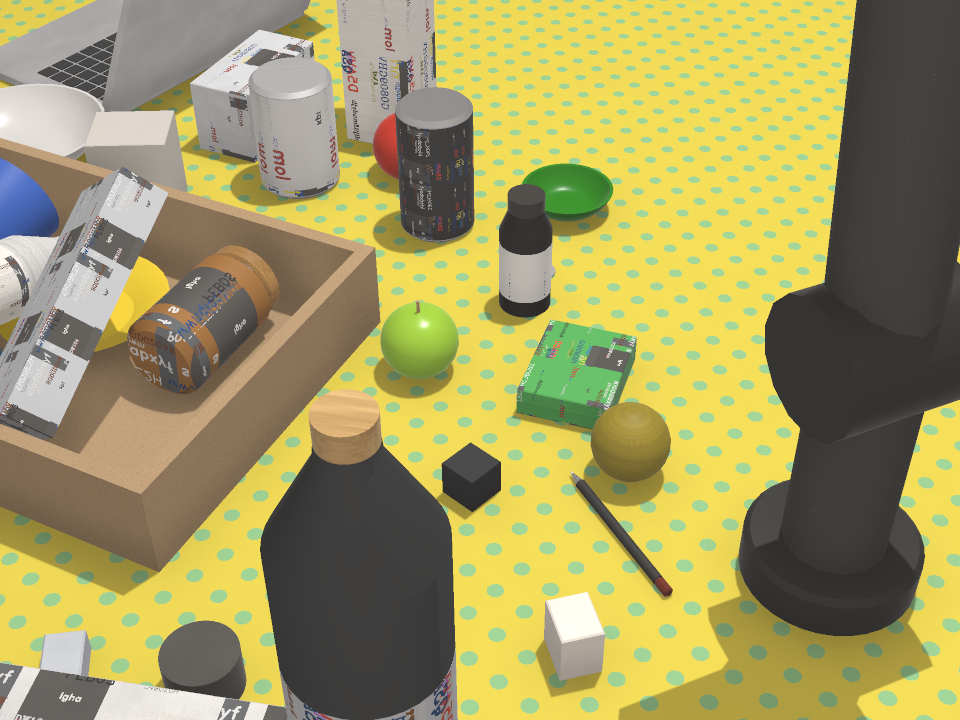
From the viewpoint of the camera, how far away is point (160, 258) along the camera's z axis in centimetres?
118.2

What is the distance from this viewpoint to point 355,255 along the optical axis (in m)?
1.064

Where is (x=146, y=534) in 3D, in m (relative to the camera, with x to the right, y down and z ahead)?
(-0.219, 0.115, 0.894)

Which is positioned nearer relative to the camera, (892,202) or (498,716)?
(892,202)

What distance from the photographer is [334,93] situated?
1411 millimetres

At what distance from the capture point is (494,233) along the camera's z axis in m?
1.216

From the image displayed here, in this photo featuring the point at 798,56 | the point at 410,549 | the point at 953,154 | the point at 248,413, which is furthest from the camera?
the point at 798,56

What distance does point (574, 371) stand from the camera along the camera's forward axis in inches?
40.68

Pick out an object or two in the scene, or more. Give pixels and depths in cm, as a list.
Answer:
- bowl (571, 190): 125.9 cm
- cylinder (203, 660): 82.1 cm

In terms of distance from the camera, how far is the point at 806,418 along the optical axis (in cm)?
78.9

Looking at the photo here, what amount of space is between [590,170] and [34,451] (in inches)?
22.90

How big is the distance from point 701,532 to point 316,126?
20.57 inches

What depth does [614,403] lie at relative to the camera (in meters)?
1.023

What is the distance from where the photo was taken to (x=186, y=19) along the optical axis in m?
1.338

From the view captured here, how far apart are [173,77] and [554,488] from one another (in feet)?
2.256

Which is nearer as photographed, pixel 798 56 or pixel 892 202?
pixel 892 202

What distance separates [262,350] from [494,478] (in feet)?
0.623

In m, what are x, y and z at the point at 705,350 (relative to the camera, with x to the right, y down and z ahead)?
(0.180, -0.008, 1.089)
